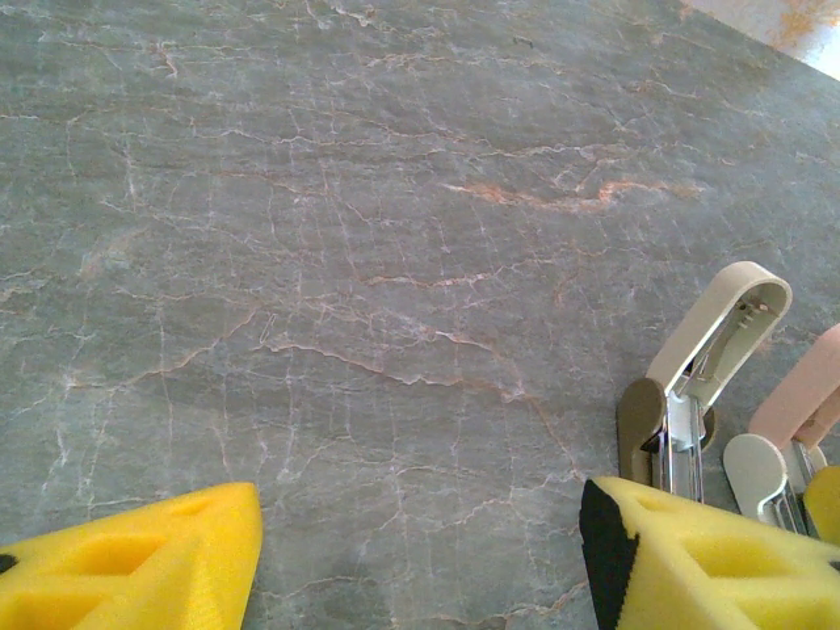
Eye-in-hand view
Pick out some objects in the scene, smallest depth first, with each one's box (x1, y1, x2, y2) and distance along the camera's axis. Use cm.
1. pink plastic clip: [748, 324, 840, 450], 19.4 cm
2. beige plastic clip: [617, 261, 791, 501], 19.6 cm

